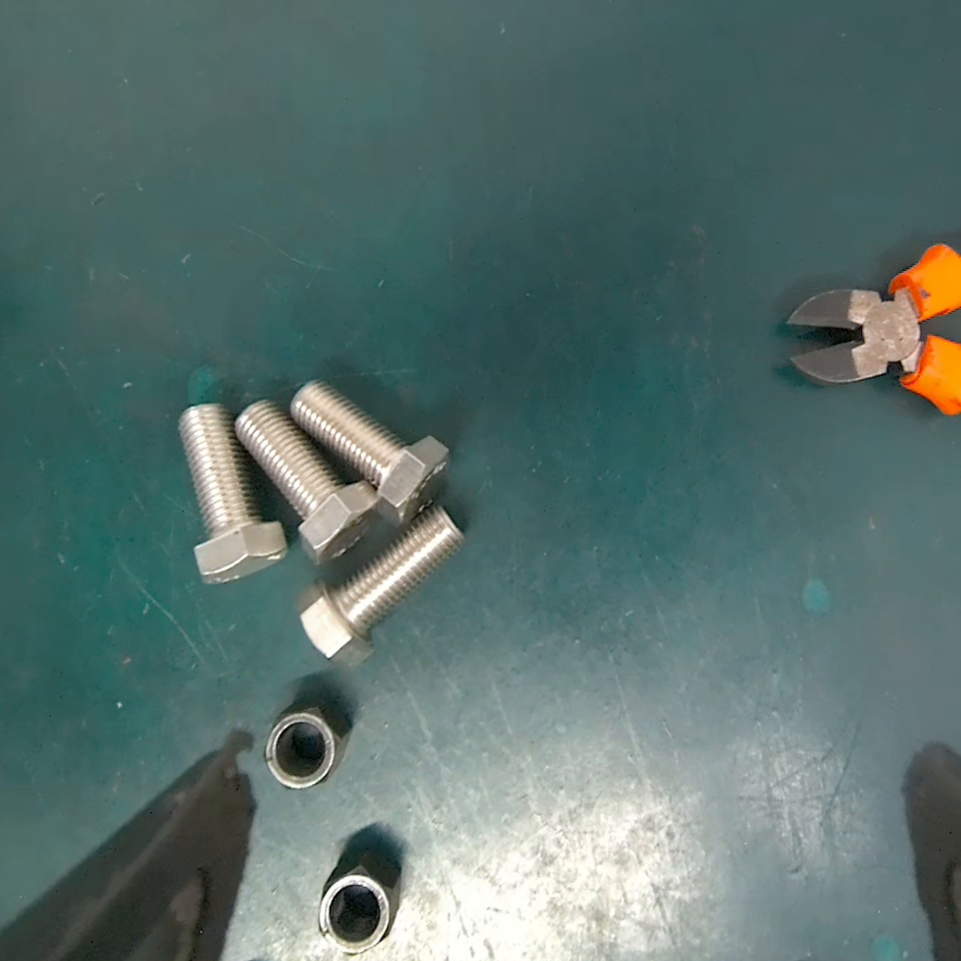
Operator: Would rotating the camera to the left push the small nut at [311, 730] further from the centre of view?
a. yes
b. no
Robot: b.
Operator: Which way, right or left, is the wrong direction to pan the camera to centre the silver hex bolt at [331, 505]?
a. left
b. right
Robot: b.
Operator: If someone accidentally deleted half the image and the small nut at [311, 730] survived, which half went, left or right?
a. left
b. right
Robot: b.
